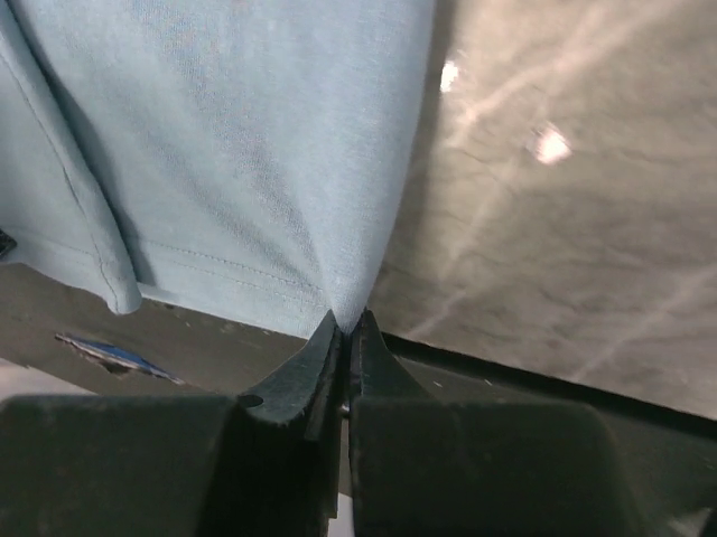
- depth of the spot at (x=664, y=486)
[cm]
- Approx. 14.3 cm.
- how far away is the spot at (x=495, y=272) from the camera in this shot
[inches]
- Approx. 4.9 in.
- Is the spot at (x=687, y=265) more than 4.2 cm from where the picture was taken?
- Yes.
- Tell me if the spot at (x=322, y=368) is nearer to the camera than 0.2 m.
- Yes.
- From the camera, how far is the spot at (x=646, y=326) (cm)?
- Approx. 11.4 cm.
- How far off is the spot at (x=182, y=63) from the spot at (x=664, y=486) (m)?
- Approx. 0.197 m.
